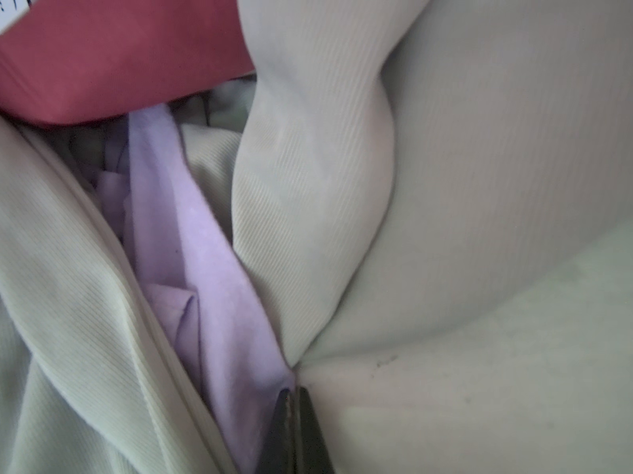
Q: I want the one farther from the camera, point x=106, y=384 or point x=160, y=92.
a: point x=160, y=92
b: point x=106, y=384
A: a
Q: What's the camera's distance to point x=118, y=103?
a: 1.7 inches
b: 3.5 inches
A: b
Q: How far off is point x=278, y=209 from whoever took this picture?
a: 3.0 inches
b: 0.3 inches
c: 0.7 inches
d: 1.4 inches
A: a
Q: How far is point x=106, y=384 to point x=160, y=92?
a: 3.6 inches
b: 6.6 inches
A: a
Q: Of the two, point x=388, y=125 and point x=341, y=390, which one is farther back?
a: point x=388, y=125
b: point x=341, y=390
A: b
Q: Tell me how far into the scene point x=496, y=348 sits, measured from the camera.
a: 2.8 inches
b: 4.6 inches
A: a
